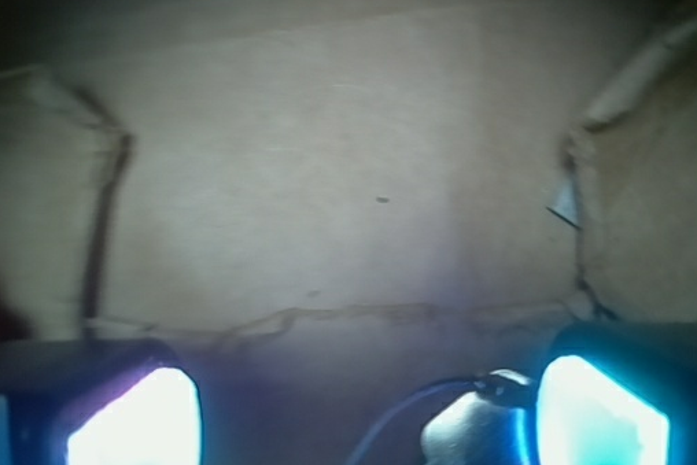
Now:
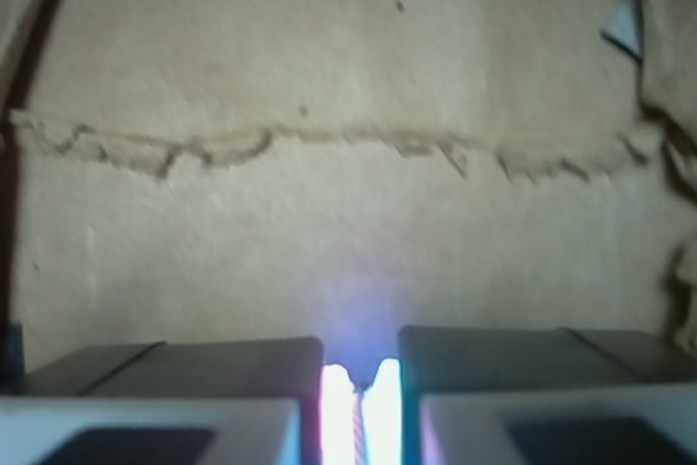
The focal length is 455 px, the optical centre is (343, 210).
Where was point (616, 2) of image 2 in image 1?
[561, 178]
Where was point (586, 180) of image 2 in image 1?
[536, 333]
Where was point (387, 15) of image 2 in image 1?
[372, 209]
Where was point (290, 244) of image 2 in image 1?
[314, 400]
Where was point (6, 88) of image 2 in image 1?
[83, 301]
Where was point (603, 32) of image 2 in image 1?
[549, 208]
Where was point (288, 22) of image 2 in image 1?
[295, 222]
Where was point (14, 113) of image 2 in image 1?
[90, 320]
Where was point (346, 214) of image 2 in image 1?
[354, 374]
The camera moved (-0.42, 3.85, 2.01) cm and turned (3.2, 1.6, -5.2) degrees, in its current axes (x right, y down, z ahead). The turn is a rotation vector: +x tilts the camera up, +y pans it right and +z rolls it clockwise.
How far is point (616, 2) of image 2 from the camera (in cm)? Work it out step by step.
In image 1: (561, 178)
Lens distortion: too large to triangulate
Depth ≈ 7.4 cm
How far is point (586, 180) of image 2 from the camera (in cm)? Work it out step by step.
In image 1: (536, 333)
Lens distortion: small
Without the rotation = (536, 333) rotated by (-3.2, -1.6, 5.2) degrees = (511, 376)
Shift in y = 376 − 180 = 196 px
Pixels from centre = 376 − 210 = 166 px
Depth = (focal length × move down − pixels from centre × move ahead) ÷ shift = (455 × 3.85 − 166 × 2.01) ÷ 196 = (1751.75 − 333.66) ÷ 196 = 1418.09 ÷ 196 = 7.2 cm
